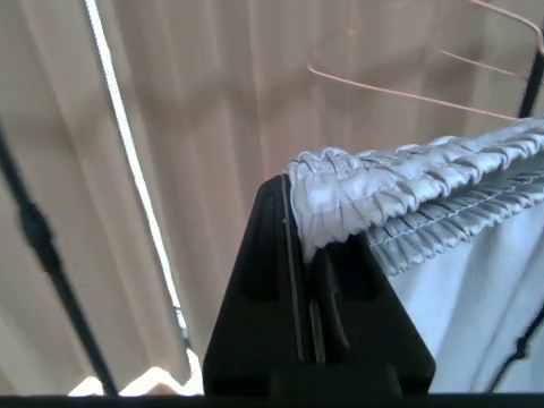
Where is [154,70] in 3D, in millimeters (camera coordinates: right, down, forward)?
(-213, -242, 676)

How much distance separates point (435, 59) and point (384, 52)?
0.118m

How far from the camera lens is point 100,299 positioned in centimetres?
91.5

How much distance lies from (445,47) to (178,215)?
67.2cm

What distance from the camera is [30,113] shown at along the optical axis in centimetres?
66.8

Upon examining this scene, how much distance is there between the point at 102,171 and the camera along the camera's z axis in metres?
0.746

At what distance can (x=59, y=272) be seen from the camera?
1.644ft

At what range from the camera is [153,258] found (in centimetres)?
86.2

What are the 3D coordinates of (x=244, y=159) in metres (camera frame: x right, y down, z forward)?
(-0.060, -0.096, 0.790)

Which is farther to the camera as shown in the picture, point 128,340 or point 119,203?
point 128,340

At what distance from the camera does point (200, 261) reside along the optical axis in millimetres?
923

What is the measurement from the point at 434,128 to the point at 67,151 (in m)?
0.797

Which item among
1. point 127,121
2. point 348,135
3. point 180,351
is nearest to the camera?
point 127,121

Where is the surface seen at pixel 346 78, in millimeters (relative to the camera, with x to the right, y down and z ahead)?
(151, -260, 779)

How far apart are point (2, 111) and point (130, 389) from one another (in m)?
0.842

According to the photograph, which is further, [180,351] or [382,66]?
[180,351]

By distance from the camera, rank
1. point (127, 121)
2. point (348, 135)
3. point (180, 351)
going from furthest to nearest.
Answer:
1. point (180, 351)
2. point (348, 135)
3. point (127, 121)

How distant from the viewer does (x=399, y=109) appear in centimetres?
83.5

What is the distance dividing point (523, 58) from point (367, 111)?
37.9 cm

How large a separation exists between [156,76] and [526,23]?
781mm

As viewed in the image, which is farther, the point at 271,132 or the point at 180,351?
the point at 180,351

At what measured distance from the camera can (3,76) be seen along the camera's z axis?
24.54 inches

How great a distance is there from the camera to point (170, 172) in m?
0.777
